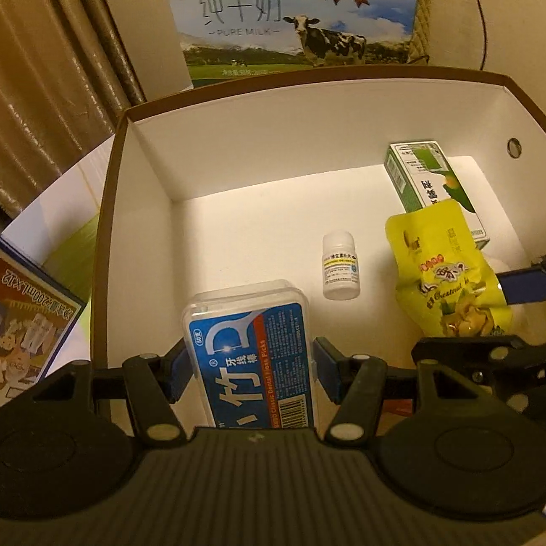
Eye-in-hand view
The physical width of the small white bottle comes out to 3 centimeters.
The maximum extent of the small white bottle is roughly 5 centimeters.
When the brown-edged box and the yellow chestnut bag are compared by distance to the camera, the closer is the yellow chestnut bag.
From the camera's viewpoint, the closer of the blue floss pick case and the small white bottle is the blue floss pick case.
